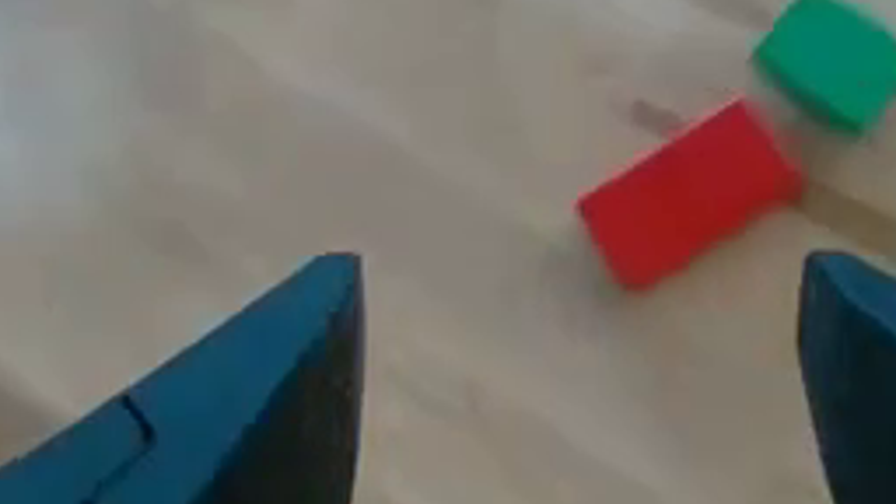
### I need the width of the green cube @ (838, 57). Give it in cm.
Roughly 4 cm.

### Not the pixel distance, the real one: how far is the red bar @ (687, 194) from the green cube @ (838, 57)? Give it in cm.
Roughly 6 cm.

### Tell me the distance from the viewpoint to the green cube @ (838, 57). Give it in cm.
Roughly 32 cm.

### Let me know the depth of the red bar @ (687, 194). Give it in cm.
Roughly 33 cm.

